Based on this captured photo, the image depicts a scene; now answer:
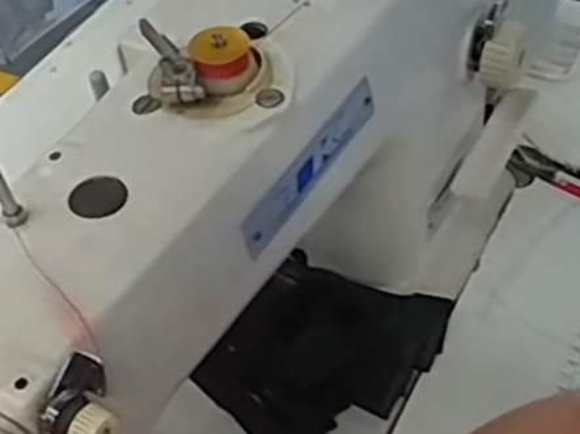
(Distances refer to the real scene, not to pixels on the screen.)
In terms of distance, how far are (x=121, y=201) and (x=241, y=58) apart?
8.2cm

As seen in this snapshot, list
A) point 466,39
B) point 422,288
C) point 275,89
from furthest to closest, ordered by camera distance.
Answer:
point 422,288 > point 466,39 > point 275,89

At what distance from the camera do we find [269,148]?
352 mm

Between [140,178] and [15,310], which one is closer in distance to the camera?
[15,310]

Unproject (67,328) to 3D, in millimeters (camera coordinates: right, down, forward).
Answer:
(-72, 36, 287)

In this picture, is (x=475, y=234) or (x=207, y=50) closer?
(x=207, y=50)

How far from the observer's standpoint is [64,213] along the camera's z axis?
31.4 centimetres

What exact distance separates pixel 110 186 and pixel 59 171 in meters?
0.024

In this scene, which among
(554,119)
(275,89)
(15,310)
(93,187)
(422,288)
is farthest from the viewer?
(554,119)

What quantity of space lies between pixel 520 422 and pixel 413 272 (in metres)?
0.164

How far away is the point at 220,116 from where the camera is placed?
1.145 feet

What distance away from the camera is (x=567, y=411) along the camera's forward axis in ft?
1.353

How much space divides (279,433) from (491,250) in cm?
19.7

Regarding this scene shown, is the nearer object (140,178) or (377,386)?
(140,178)

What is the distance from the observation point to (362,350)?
1.701 feet

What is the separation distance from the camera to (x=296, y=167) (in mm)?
366

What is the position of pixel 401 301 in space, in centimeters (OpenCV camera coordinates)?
(7.0, 5.3, 54.4)

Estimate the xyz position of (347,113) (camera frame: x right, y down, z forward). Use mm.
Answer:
(26, -47, 395)

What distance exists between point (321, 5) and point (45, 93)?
0.388 m

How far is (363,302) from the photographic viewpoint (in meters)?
0.546

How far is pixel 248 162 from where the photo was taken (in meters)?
0.346

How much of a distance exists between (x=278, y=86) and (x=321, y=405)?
0.214 m

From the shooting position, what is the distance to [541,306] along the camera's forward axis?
1.763ft
